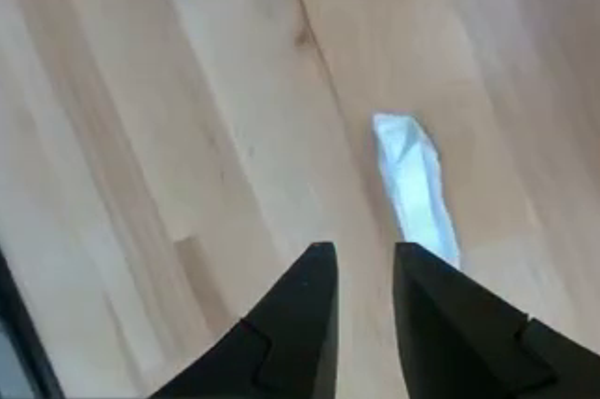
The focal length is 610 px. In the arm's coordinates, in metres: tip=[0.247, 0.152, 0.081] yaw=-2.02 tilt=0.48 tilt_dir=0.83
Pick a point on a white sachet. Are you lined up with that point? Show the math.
White sachet: at (410, 172)
Going straight down, the gripper lands at: (485, 178)
Offset right in the image ≈ -0.021 m
Offset up in the image ≈ 0.001 m
Image right, in the arm's axes = (cos(yaw), sin(yaw)) = (cos(-2.02), sin(-2.02)) = (-0.434, -0.901)
Image up, in the arm's axes = (-sin(yaw), cos(yaw)) = (0.901, -0.434)
Move = offset right × image right + offset up × image up = -0.021 × (-0.434, -0.901) + 0.001 × (0.901, -0.434) = (0.010, 0.018) m
Target = tip + move = (0.247, 0.152) + (0.010, 0.018) = (0.257, 0.170) m
Length of the move = √(0.010² + 0.018²) = 0.021 m
Lined up (within 0.02 m)? 0.021 ≥ 0.02, so no
